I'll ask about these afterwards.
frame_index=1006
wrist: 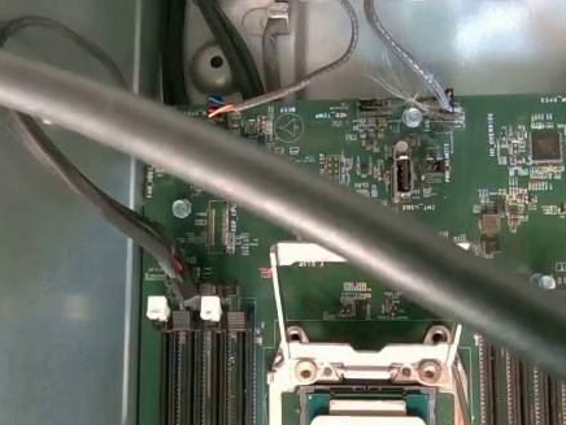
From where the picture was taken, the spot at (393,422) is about 180 mm away.
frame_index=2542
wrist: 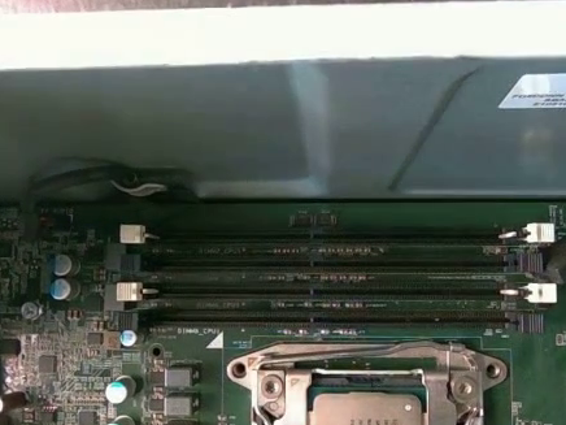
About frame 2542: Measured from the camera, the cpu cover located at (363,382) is 182 mm away.
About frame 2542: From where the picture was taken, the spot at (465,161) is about 139 mm away.
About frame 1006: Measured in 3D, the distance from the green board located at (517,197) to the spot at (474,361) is 66 mm.
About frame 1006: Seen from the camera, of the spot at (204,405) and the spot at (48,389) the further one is the spot at (204,405).
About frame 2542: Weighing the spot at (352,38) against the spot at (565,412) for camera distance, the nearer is the spot at (352,38).
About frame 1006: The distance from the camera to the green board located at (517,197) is 197 mm.
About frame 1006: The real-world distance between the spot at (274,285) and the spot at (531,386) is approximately 103 mm.
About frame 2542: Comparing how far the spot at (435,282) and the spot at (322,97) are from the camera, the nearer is the spot at (322,97).
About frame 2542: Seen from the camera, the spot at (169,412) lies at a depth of 184 mm.
